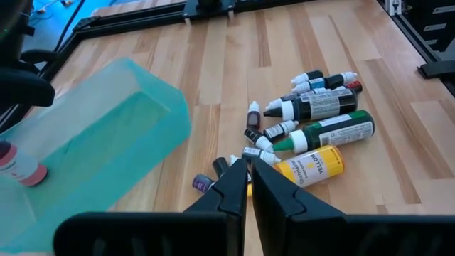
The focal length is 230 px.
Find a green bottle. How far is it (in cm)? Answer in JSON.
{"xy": [346, 128], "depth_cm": 26.8}
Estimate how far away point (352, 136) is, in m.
0.270
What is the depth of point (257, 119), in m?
0.319
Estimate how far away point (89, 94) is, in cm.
37.8
